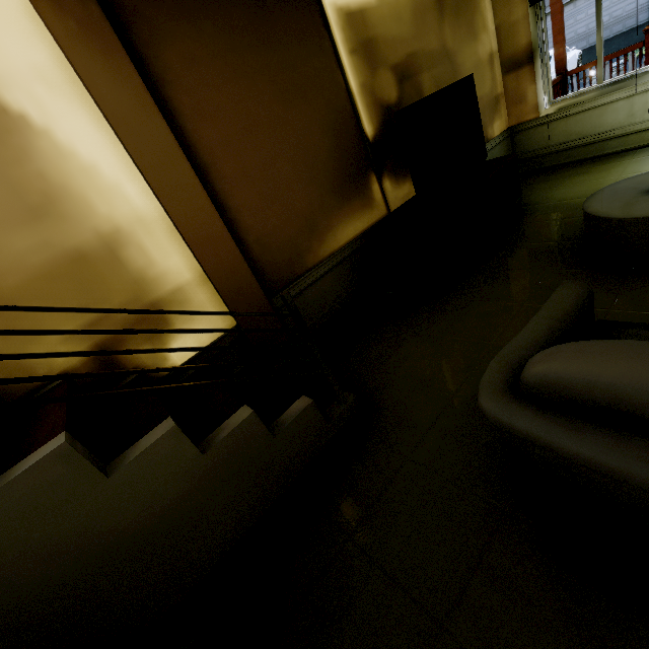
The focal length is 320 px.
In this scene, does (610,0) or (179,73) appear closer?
(179,73)

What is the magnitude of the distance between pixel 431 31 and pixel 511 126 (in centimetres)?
197

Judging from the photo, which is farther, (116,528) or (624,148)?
(624,148)

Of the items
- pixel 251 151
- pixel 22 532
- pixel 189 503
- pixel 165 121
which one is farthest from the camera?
pixel 251 151

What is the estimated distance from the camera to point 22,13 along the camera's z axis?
1.64 metres

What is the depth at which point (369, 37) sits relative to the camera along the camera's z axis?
2982 millimetres

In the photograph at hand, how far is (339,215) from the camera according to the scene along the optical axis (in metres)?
3.02

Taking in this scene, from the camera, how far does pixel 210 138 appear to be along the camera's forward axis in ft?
7.39

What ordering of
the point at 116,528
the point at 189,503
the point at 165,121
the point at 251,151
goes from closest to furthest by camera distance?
1. the point at 116,528
2. the point at 189,503
3. the point at 165,121
4. the point at 251,151

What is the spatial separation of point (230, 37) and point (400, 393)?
2723 mm

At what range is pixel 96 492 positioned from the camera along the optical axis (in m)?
1.23

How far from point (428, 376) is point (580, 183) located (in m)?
3.43

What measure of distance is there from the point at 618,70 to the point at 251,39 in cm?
587

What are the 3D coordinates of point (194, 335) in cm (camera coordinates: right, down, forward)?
(-94, 8, 235)

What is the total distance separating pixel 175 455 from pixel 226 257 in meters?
1.45

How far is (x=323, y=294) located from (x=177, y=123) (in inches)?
65.6

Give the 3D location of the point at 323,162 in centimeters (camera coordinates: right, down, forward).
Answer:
(0, -142, 285)

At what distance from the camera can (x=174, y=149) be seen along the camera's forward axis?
2.09 m

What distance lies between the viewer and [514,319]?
2.32 metres

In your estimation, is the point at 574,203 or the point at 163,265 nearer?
the point at 163,265

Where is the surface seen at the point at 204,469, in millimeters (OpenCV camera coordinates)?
(-546, 656, 1474)

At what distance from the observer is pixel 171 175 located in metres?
2.09

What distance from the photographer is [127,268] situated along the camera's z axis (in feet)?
6.72
